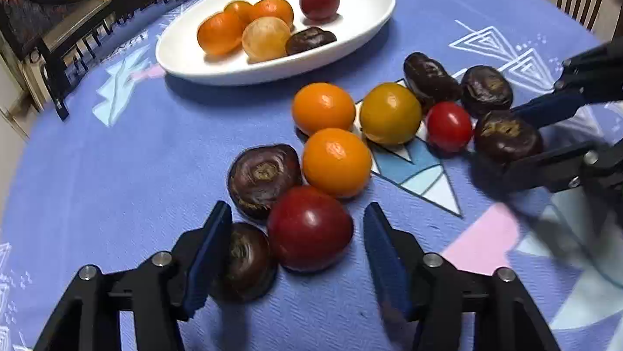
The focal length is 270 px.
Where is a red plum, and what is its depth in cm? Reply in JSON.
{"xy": [309, 227], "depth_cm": 10.2}
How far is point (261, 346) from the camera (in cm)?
9.7
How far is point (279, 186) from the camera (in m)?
0.13
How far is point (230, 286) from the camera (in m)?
0.10
